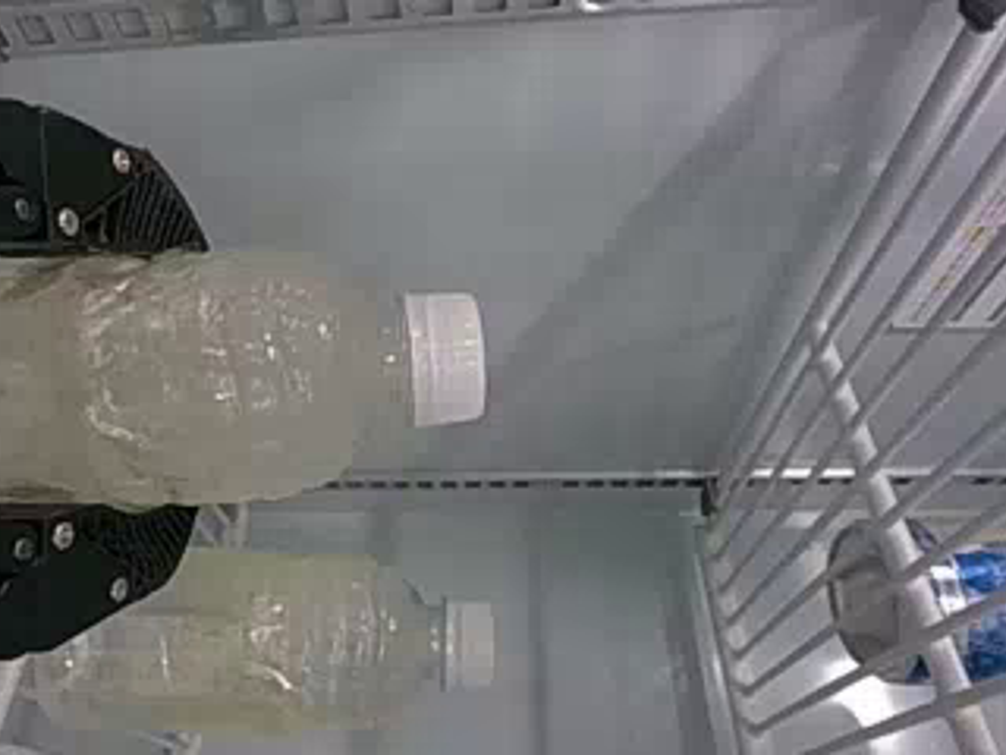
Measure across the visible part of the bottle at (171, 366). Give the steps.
Physical size ≈ 5.3 cm
Edges: (171, 256), (171, 501)
Apparent size = 501 - 256 = 245 px
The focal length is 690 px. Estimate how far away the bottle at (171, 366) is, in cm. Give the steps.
Depth = focal length * physical size / apparent size = 690 * 5.3 / 245 = 14.9 cm
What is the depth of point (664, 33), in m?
0.187
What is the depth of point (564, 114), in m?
0.209
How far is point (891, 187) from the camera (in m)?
0.209
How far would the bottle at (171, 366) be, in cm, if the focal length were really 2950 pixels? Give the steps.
Depth = focal length * physical size / apparent size = 2950 * 5.3 / 245 = 63.8 cm
